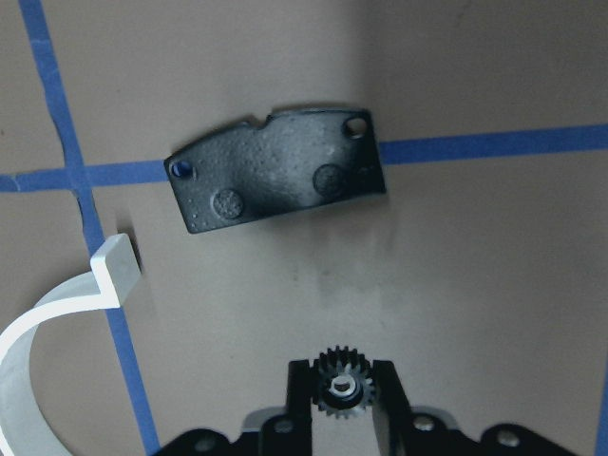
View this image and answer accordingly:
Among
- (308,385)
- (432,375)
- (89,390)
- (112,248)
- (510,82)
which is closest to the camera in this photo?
(308,385)

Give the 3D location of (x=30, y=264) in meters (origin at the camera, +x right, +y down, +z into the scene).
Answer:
(-0.136, 0.017, 0.216)

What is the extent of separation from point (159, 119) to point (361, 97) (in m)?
0.09

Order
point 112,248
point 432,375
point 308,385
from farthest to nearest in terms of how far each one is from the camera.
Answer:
point 432,375
point 112,248
point 308,385

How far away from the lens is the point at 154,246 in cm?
20.7

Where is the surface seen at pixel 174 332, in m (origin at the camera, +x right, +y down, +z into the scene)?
(-0.067, 0.052, 0.223)

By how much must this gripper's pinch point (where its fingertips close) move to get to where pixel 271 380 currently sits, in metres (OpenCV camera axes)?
(-0.031, 0.020, 0.067)

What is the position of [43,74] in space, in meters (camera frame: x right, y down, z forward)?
(-0.111, -0.065, 0.184)

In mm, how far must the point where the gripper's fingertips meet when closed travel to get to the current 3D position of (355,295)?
54

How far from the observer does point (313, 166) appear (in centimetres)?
17.6

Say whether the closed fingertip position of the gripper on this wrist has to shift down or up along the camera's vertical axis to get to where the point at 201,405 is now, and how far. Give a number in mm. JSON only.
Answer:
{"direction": "down", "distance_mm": 37}

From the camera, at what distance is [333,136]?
17.2 centimetres

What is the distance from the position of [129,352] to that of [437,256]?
0.16 m

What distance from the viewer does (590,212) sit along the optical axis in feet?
0.60

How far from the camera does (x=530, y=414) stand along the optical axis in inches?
8.65

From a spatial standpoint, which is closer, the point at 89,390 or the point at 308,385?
the point at 308,385

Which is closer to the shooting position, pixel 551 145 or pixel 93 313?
pixel 551 145

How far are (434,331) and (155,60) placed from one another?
6.74 inches

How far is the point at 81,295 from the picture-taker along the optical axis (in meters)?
0.19

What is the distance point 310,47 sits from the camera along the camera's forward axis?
171mm

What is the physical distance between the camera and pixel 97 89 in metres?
0.18

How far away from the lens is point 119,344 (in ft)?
0.75

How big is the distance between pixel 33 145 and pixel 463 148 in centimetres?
18.6

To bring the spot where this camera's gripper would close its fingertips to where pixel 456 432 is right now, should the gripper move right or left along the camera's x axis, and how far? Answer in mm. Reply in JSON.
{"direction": "right", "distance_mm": 24}

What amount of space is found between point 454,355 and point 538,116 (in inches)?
4.49

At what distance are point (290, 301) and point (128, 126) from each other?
106mm
